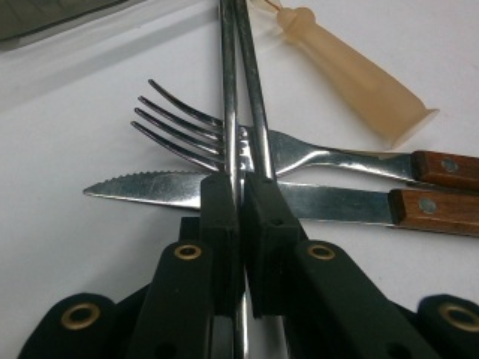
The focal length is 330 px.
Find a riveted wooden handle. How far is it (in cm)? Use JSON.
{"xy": [467, 214], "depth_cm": 10.8}
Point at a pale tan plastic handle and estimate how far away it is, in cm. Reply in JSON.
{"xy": [389, 108], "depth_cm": 12.3}
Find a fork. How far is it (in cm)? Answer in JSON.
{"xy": [421, 168], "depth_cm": 11.9}
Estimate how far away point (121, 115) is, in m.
0.133
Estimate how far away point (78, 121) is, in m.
0.129
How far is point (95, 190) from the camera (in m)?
0.115
